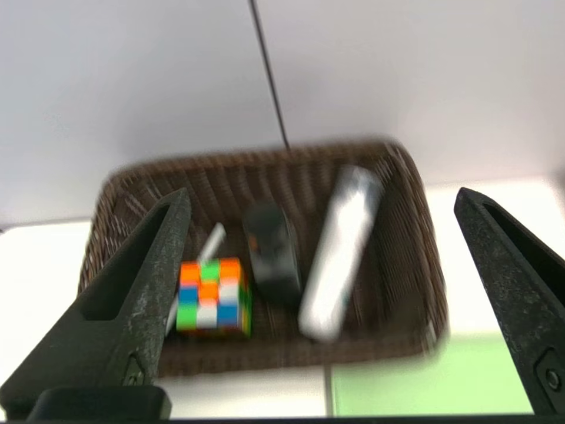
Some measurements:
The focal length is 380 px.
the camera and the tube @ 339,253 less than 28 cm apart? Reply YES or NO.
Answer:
NO
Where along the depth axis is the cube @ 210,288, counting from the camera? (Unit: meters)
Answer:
Roughly 0.346 m
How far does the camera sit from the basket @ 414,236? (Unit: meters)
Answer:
Roughly 0.309 m
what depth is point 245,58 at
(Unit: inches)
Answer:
Roughly 11.3 in
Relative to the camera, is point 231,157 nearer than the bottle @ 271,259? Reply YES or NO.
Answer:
NO
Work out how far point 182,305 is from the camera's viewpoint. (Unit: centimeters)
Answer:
Roughly 34.1 cm
